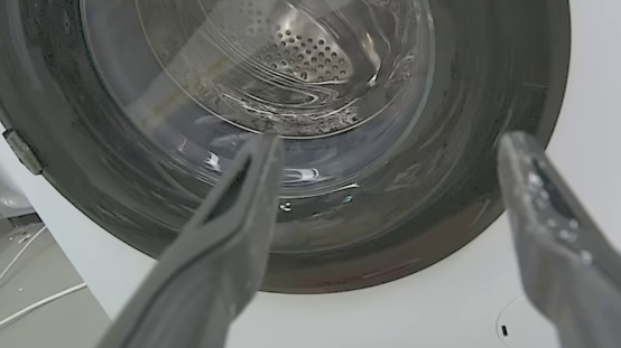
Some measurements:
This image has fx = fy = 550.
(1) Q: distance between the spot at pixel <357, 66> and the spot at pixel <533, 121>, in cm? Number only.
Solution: 16.4
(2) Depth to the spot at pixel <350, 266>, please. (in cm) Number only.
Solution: 53.3
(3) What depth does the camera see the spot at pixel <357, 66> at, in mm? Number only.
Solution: 487
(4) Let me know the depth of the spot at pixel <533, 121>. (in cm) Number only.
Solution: 40.3
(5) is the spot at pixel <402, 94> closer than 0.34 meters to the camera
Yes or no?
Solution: no
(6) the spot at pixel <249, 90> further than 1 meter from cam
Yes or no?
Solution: no
